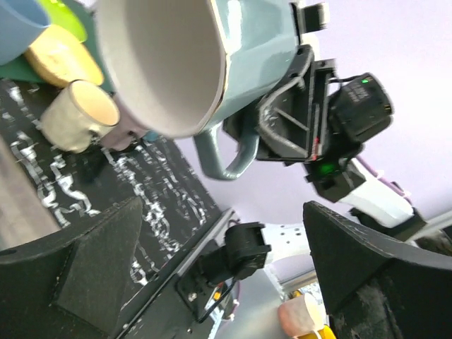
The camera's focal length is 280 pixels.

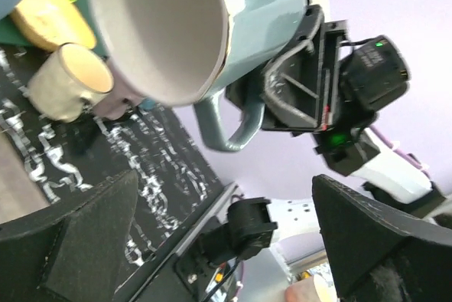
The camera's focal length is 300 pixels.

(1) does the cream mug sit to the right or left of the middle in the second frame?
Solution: Left.
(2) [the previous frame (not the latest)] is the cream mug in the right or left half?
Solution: Left.
